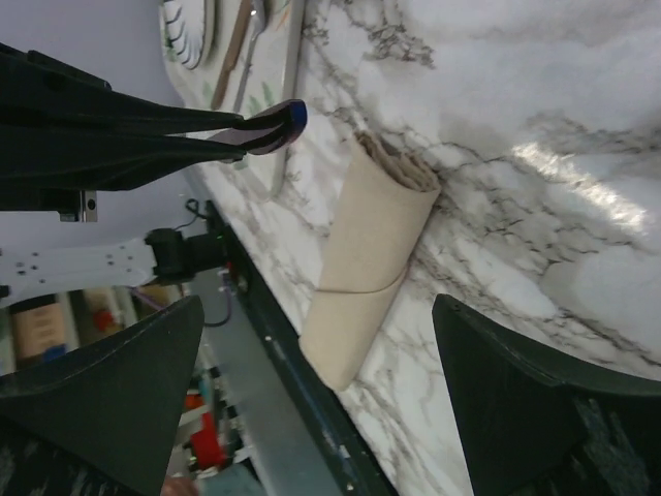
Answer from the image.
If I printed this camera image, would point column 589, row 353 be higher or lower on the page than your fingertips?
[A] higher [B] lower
B
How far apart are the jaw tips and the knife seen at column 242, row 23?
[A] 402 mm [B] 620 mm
A
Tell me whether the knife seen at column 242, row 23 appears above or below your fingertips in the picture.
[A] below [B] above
B
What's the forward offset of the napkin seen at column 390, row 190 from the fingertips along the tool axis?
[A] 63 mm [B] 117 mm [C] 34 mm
B
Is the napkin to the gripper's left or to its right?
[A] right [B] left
A
